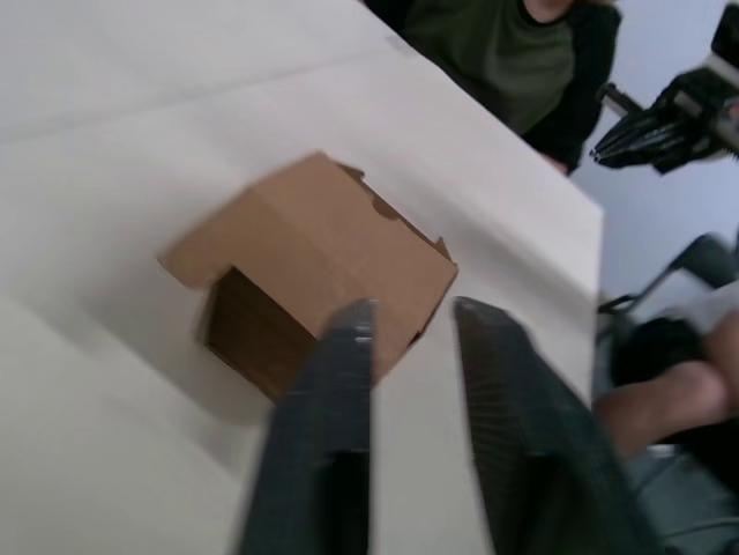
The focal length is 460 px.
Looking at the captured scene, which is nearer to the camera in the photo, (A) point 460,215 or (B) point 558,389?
(B) point 558,389

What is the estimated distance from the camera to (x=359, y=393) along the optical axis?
0.212 ft

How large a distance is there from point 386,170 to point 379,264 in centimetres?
22.0

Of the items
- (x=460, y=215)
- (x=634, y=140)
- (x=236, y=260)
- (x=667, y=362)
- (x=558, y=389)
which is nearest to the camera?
(x=558, y=389)

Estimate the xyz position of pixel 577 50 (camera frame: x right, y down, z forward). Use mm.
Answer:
(408, -445, 884)

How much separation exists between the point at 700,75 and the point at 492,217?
0.199m

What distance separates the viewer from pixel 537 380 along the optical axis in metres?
0.069

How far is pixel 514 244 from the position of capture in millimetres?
445

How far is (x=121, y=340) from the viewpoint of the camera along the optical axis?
197 millimetres

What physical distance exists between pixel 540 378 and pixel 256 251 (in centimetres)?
13.4

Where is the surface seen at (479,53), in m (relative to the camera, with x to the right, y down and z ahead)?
(0.211, -0.430, 0.871)

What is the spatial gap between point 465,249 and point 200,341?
0.247 meters

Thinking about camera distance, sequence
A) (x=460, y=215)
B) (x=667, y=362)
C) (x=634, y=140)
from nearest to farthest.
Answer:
(x=634, y=140)
(x=460, y=215)
(x=667, y=362)

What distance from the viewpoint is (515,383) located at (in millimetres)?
68

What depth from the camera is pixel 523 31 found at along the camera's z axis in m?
0.848

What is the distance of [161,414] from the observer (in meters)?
0.186

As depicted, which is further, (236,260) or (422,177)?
(422,177)

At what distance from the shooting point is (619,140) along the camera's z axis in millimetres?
280

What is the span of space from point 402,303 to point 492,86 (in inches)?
32.24

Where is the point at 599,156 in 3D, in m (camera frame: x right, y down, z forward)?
(0.141, -0.074, 0.278)

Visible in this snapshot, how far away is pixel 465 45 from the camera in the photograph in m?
0.870

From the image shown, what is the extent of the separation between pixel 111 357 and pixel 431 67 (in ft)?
2.235
